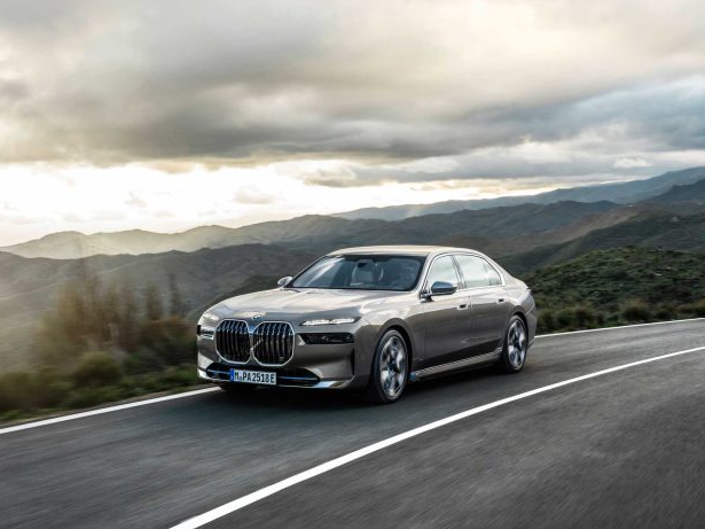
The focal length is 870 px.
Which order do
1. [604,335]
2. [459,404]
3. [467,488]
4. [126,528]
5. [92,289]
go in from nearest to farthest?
1. [126,528]
2. [467,488]
3. [459,404]
4. [92,289]
5. [604,335]

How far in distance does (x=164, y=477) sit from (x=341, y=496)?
1334mm

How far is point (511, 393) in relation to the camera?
9.91 m

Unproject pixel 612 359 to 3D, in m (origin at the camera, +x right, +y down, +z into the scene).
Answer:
(3.95, 1.45, 13.31)

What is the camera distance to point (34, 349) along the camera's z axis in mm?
12612

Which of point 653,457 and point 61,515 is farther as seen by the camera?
point 653,457

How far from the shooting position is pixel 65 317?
14.1 m

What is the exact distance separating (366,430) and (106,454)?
2.23 meters

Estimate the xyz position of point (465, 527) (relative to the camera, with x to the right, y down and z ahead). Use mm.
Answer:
(637, 1475, 4904)

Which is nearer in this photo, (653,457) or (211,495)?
(211,495)

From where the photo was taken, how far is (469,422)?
806 centimetres

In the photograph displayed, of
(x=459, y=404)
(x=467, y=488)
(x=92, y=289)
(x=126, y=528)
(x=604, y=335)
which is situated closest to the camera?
(x=126, y=528)

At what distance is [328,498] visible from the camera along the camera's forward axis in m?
5.47

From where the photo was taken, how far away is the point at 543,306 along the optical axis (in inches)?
1131

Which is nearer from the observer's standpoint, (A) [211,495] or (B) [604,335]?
(A) [211,495]

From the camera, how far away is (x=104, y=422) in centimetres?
817

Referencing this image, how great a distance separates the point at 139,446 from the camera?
7.09 metres

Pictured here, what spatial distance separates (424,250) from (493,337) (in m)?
1.53

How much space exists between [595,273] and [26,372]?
1725 inches

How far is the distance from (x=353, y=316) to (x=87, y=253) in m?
6.83

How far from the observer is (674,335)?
59.2ft

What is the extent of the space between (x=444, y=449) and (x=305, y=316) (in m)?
2.27

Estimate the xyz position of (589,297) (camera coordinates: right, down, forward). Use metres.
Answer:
(11.26, 1.58, 41.63)
